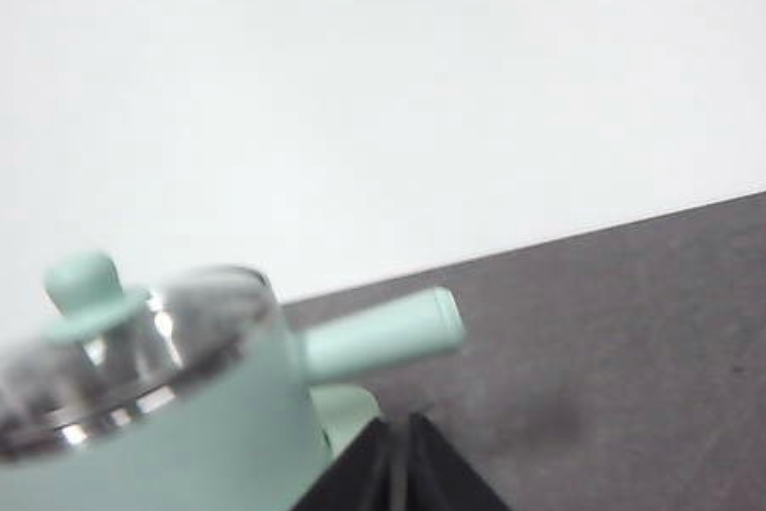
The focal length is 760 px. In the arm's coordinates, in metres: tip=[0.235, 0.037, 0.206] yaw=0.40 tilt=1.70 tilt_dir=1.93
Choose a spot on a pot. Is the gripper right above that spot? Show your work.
Pot: pixel (133, 474)
Where the gripper would land: below the image
Offset right in the image ~ -0.130 m
Offset up in the image ~ 0.162 m
Image right, in the arm's axes = (cos(yaw), sin(yaw)) = (cos(0.40), sin(0.40)) = (0.921, 0.389)
Image up, in the arm's axes = (-sin(yaw), cos(yaw)) = (-0.389, 0.921)
Move = offset right * image right + offset up * image up = -0.130 * (0.921, 0.389) + 0.162 * (-0.389, 0.921) = (-0.183, 0.099) m
New position = tip + move = (0.235, 0.037) + (-0.183, 0.099) = (0.052, 0.136) m
Distance to move = sqrt((-0.183)**2 + 0.099**2) = 0.208 m
Lined up (within 0.02 m)? 0.208 >= 0.02, so no
